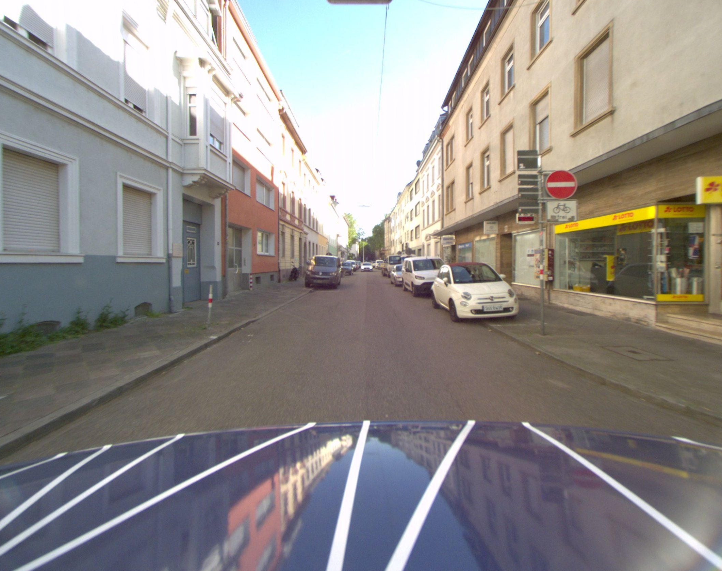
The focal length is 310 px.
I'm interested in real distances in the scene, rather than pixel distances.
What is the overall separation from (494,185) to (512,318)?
9.25 meters

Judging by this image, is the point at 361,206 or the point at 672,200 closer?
the point at 672,200

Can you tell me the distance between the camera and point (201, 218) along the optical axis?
11566mm

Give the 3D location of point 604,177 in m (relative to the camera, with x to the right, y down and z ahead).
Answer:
(5.91, -2.61, 7.23)

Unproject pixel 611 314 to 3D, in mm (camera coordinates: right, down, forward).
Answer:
(6117, 689, 7476)

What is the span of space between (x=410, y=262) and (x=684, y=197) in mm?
10036

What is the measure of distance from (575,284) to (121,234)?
12.9 meters

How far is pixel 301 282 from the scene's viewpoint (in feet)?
74.6

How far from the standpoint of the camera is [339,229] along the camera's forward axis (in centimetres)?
6283

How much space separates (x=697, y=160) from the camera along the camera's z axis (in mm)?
5288

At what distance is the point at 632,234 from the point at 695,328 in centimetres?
260

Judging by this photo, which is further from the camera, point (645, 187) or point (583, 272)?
point (583, 272)

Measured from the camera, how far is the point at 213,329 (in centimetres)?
760

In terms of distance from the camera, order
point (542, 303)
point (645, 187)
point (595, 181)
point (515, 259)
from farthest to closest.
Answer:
point (515, 259)
point (542, 303)
point (595, 181)
point (645, 187)

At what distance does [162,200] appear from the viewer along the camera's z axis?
8.78 m

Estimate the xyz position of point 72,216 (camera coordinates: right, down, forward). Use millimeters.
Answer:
(-5668, -1360, 6132)

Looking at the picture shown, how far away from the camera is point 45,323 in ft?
18.8

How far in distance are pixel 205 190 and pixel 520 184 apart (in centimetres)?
1010

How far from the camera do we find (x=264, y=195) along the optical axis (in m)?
17.8

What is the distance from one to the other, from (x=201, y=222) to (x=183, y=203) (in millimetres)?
1222

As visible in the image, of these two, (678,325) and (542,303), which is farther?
(542,303)

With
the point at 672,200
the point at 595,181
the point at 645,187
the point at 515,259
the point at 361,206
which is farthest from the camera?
the point at 361,206

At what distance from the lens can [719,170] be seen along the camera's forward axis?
16.2ft
